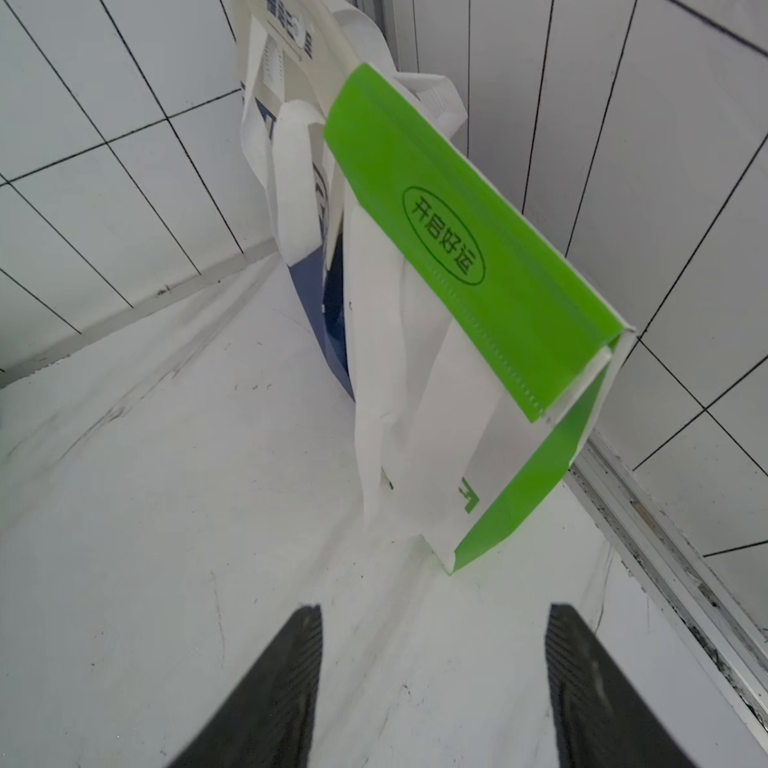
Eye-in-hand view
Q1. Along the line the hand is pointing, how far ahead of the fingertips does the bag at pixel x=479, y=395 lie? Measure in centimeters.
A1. Around 5.4 cm forward.

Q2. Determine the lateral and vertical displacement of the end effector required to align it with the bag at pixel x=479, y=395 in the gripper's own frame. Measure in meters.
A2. Shift 0.013 m to the right and 0.026 m up.

